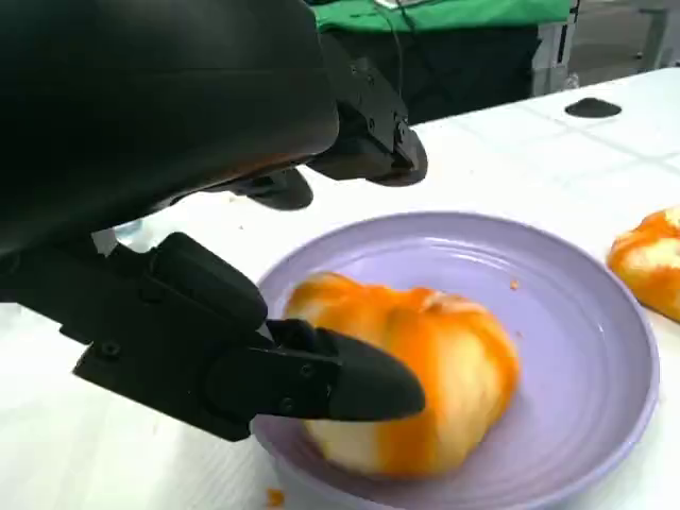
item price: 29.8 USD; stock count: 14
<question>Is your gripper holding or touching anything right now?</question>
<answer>My lower finger appears to be against the orange and cream bread-like item, though I can't tell whether it is gripped.</answer>
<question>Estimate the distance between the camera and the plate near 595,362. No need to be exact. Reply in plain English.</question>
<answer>The plate near 595,362 sits 198 mm from the camera.</answer>
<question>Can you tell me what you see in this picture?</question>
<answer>A black robotic gripper reaches over a round purple plate with an orange and cream bread-like item on it, on a white table with a similar item at the right edge.</answer>
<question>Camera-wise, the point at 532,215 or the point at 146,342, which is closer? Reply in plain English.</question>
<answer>Of the point at 532,215 and the point at 146,342, the lower depth value goes to the point at 146,342.</answer>
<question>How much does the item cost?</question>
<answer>The item costs 29.8 USD.</answer>
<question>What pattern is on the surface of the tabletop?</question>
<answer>Faint grid-like crease lines</answer>
